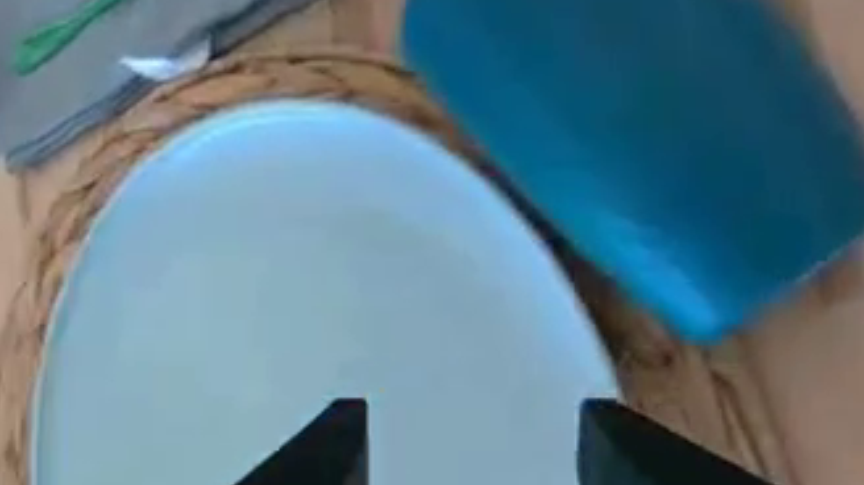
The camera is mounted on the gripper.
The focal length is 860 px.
### Would tapping the dark blue cup from the left move it closer to the middle of the image?
No

### Suppose a leash fixed at the camera lets a toy go as far as the dark blue cup at most. Could the toy get to the green handle?
No

### Would a person facing the camera need to reach to their left to get the dark blue cup?
Yes

### If the gripper always grabs whichever remaining object is closest to the camera, would it grab the dark blue cup later than the green handle?
No

### To extend this photo's scene beyond the gripper, continuing away from the green handle, should I add canvas on the left or right edge?
Right

